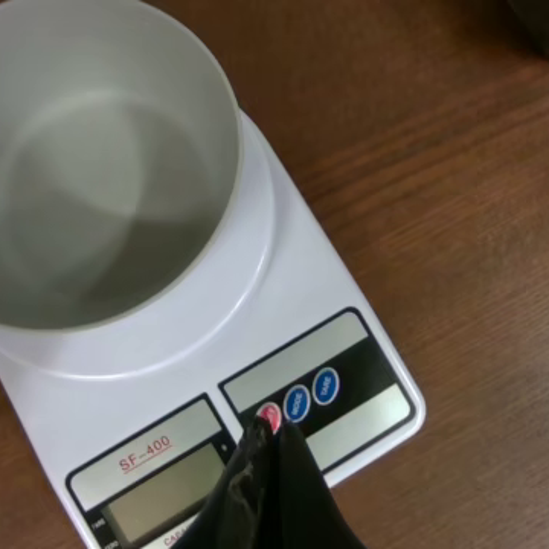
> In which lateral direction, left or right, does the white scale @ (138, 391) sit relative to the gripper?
With respect to the fingers, the white scale @ (138, 391) is located on the left.
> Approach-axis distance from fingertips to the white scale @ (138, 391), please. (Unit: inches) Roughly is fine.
The axial distance from the jaws to the white scale @ (138, 391) is 4 inches.
